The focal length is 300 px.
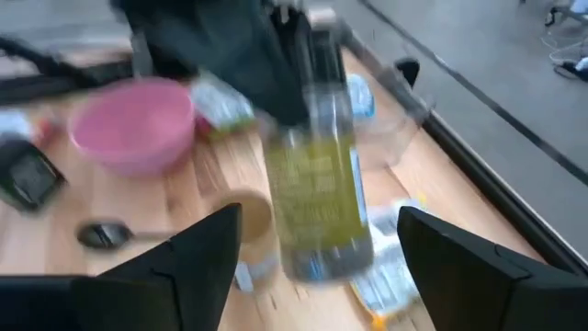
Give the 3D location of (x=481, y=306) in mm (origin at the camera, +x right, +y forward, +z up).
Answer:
(42, 65, -31)

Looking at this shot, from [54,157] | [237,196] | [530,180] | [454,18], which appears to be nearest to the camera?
[237,196]

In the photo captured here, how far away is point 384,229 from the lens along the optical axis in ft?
1.047

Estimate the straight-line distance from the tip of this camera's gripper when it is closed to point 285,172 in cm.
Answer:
2.7

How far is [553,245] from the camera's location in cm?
34.0

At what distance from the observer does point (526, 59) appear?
89.88 inches

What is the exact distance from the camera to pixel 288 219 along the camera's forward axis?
130mm

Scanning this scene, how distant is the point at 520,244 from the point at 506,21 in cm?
319.8

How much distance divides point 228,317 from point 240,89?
261 millimetres

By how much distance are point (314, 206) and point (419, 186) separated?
0.327 meters

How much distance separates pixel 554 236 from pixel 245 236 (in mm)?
361

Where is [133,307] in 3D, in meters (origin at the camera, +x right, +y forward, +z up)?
(-0.025, 0.046, -0.022)

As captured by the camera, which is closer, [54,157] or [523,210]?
[523,210]

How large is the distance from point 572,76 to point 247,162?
2.767 m

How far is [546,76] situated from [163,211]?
9.035 feet

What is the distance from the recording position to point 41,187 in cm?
36.3

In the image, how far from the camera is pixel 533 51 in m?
2.355

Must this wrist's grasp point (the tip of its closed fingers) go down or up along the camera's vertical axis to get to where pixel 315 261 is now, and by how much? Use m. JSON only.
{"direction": "down", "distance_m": 0.022}

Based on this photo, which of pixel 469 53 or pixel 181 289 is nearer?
pixel 181 289

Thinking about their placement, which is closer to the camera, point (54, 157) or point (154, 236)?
point (154, 236)

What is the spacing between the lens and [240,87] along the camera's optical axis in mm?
114

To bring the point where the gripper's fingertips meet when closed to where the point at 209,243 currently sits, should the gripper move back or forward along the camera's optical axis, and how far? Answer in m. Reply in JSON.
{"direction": "back", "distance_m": 0.034}

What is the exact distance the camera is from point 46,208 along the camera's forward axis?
373 millimetres

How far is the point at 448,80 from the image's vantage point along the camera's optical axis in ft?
6.817

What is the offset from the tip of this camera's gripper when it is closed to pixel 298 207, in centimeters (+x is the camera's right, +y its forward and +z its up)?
(-0.9, 1.7, 0.2)

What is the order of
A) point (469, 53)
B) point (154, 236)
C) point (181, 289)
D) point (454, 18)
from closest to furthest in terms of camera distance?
point (181, 289) → point (154, 236) → point (469, 53) → point (454, 18)

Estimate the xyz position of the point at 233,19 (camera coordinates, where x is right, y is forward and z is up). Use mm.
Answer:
(-22, 110, 55)
